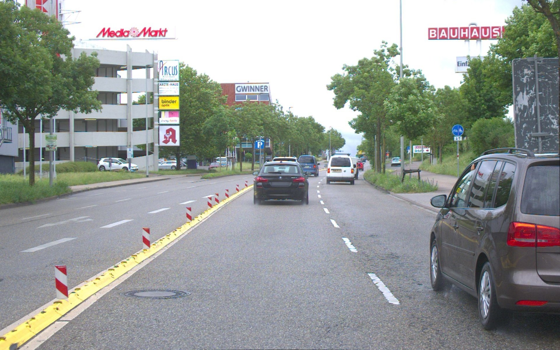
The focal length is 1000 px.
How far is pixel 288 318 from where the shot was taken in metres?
9.73

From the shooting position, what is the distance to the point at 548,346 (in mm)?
8410

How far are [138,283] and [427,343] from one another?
15.6ft

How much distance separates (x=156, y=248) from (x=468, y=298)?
6739mm

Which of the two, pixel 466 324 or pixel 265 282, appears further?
pixel 265 282

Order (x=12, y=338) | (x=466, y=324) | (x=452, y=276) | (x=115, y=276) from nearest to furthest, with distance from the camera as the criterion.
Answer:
(x=12, y=338)
(x=466, y=324)
(x=452, y=276)
(x=115, y=276)

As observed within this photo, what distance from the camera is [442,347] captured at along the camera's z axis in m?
8.28

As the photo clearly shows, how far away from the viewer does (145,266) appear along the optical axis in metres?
14.2

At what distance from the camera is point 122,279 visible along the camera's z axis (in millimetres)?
12437

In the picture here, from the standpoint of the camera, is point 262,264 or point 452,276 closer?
point 452,276

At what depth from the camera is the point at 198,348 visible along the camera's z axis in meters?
8.13

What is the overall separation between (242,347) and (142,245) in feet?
33.2

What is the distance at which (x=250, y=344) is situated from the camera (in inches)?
326

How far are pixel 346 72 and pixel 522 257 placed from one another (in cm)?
6886

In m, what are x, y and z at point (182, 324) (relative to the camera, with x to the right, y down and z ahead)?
(-0.88, 1.40, 9.21)

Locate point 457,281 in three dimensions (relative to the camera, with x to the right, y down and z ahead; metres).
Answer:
(1.86, 1.13, 10.36)

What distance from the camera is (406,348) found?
812 centimetres

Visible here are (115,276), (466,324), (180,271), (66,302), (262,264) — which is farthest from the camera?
(262,264)

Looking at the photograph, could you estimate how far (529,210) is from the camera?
7923 mm

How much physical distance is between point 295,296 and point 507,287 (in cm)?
314

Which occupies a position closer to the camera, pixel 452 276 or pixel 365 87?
pixel 452 276

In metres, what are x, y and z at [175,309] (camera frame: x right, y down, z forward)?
(-1.06, 1.41, 10.28)

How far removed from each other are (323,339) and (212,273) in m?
5.22
